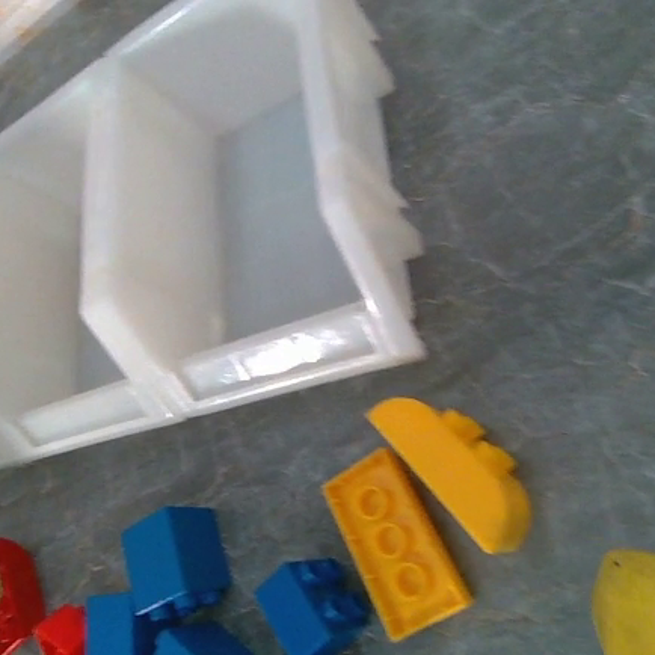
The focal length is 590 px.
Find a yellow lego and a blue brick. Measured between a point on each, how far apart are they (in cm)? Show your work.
Yellow lego: at (408, 572), depth: about 21.9 cm
Blue brick: at (317, 618), depth: about 21.1 cm
Gap across the image: about 3.7 cm
Depth gap = 21.9 - 21.1 = 0.8 cm
Total distance = sqrt(gap across the image^2 + depth gap^2) = sqrt(3.7^2 + 0.8^2) = 3.8 cm
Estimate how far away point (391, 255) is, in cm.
23.5
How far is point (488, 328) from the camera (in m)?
0.233
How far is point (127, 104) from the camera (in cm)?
28.5
